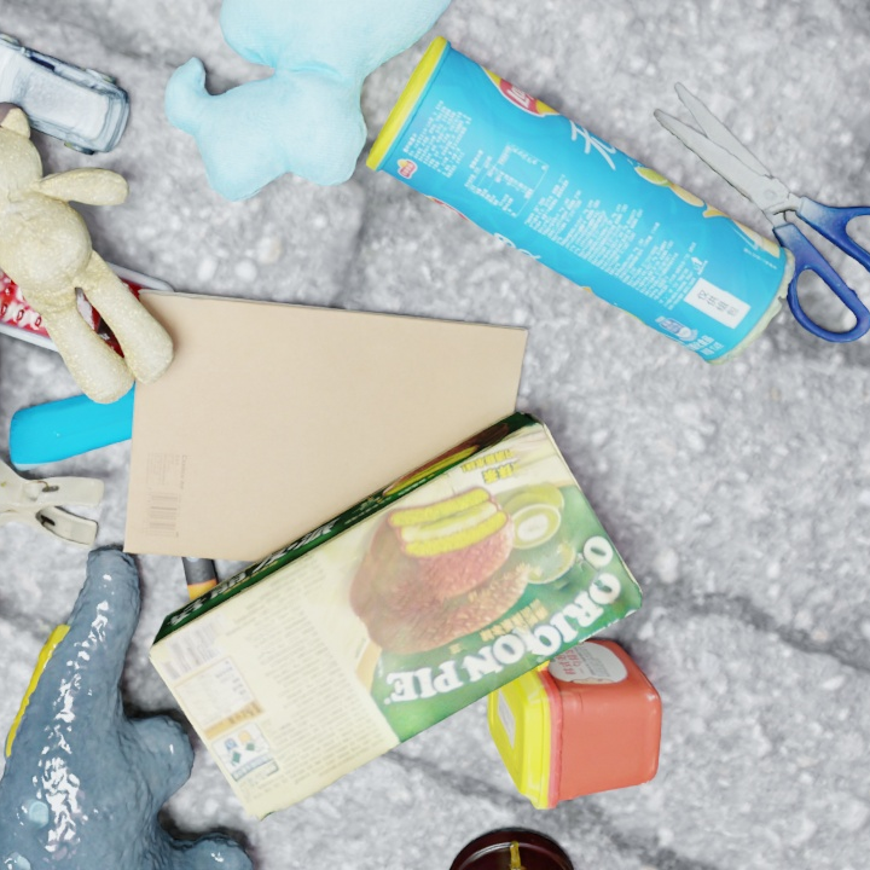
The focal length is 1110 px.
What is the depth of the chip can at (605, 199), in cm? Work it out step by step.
Opposite edges: (400, 99), (775, 315)
Real size across the line of sight ≈ 21.9 cm
Size in the image = √((775 − 400)² + (315 − 99)²) = 433 px
Depth = focal length × real size / size in the image = 1110 × 21.9 / 433 = 56.1 cm
